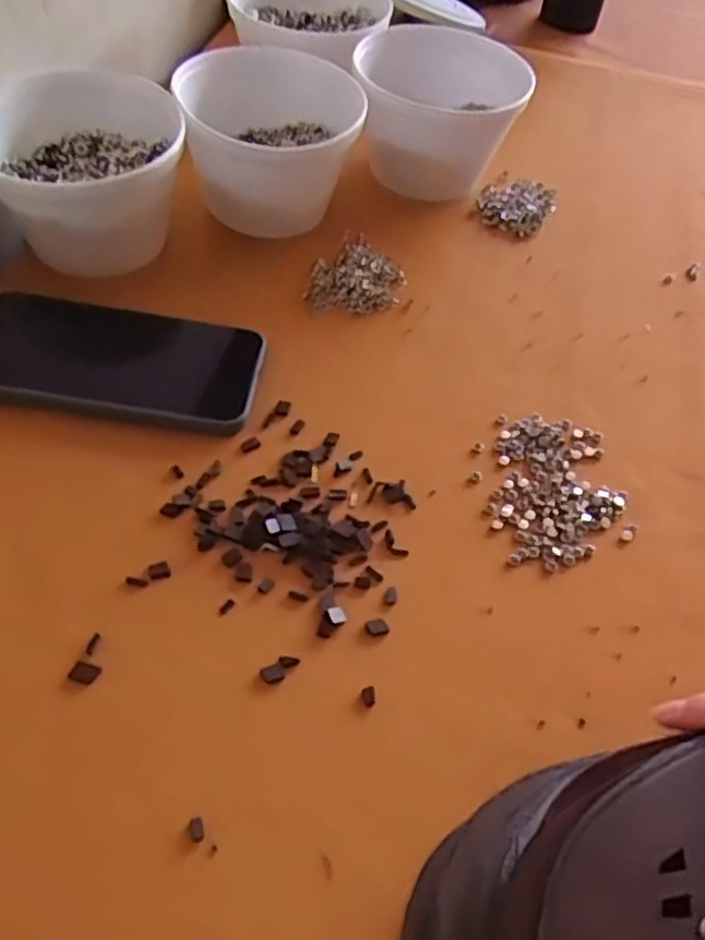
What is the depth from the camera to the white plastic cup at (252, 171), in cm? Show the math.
Opposite edges: (170, 91), (364, 92)
True span across the view ≈ 13.7 cm
Span in pixels = √((364 − 170)² + (92 − 91)²) = 194 px
Focal length ≈ 730 px
Distance from the camera = focal length × true span ÷ span in pixels = 730 × 13.7 ÷ 194 = 51.6 cm
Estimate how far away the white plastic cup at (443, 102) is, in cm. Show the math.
Opposite edges: (355, 77), (536, 77)
True span across the view ≈ 13.9 cm
Span in pixels = 536 − 355 = 181 px
Distance from the camera = focal length × true span ÷ span in pixels = 730 × 13.9 ÷ 181 = 56.1 cm
